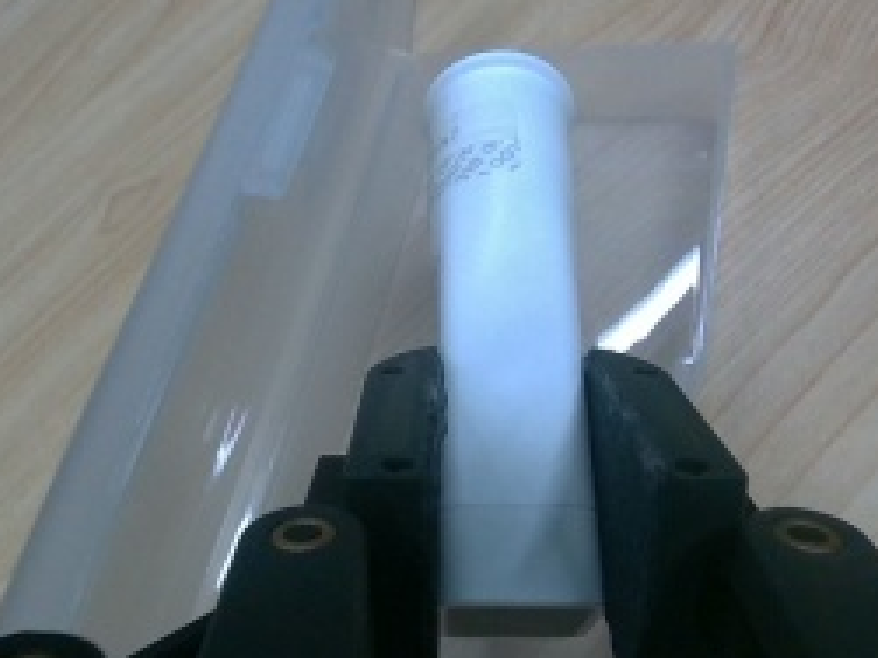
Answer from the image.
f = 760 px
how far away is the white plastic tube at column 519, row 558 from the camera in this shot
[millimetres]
91 millimetres or so.

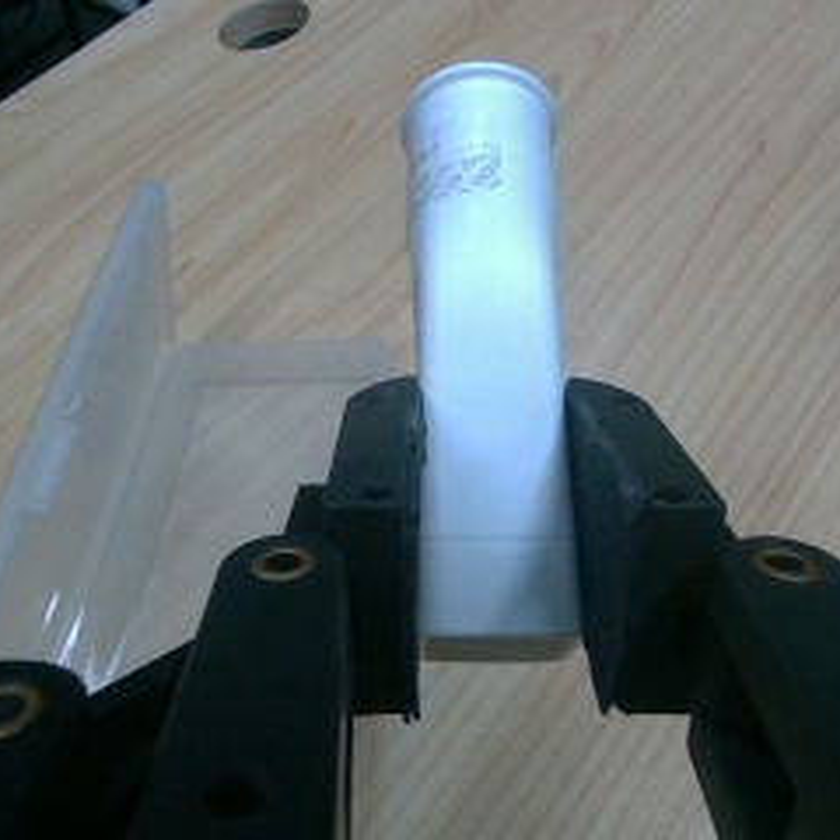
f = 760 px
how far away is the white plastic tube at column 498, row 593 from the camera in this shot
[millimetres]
91 millimetres or so.

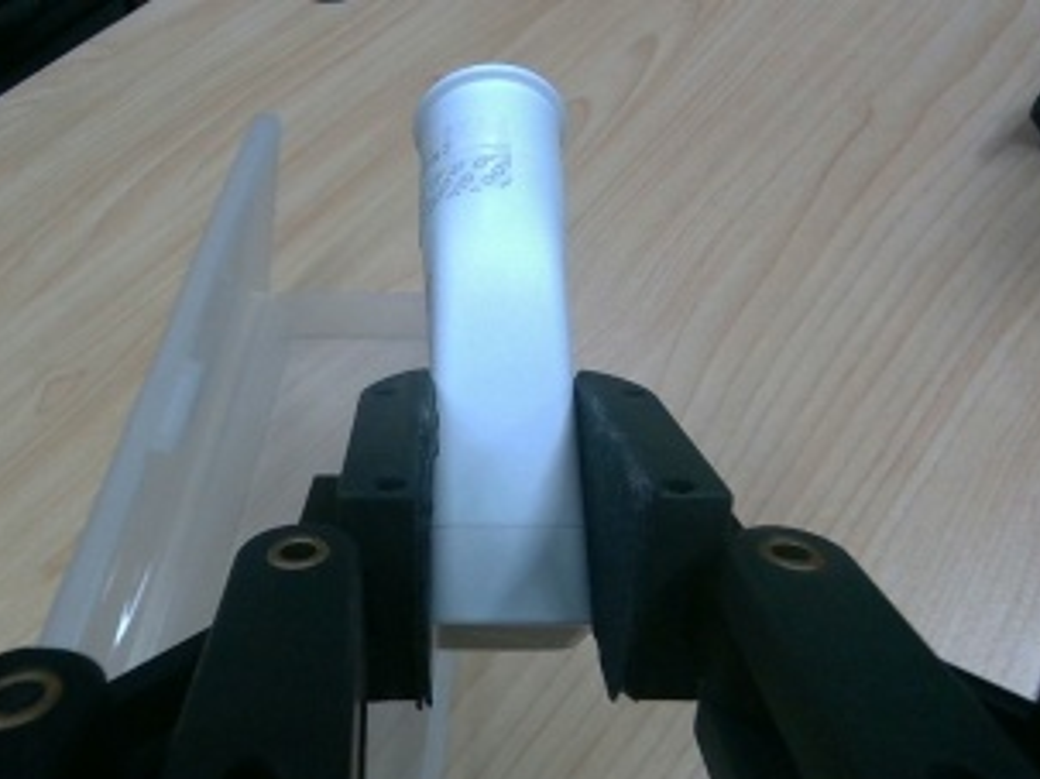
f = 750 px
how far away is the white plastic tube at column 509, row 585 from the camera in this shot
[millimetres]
91 millimetres or so.

